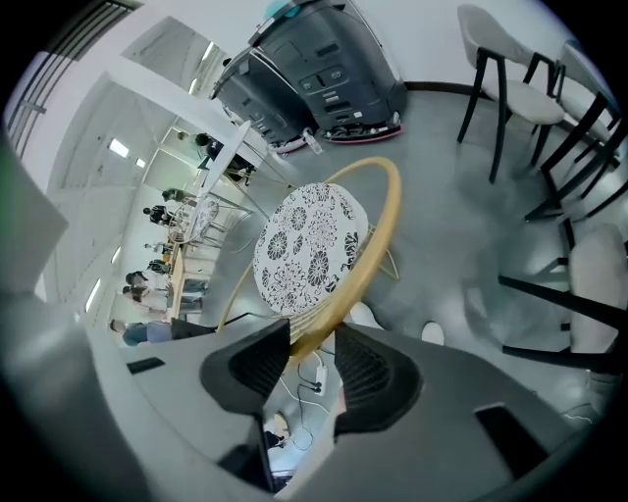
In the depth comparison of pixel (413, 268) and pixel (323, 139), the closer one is pixel (413, 268).
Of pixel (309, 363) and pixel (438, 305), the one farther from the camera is pixel (309, 363).
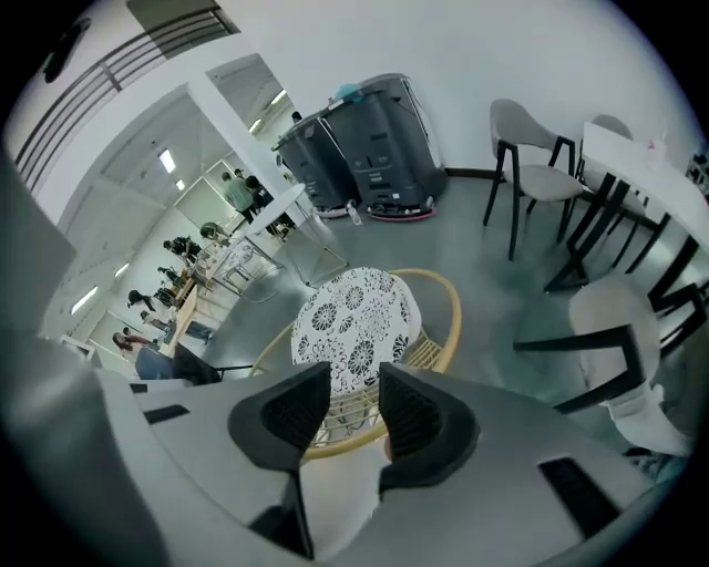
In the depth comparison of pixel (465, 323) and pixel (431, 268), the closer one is pixel (465, 323).
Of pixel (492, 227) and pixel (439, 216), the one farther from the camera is pixel (439, 216).
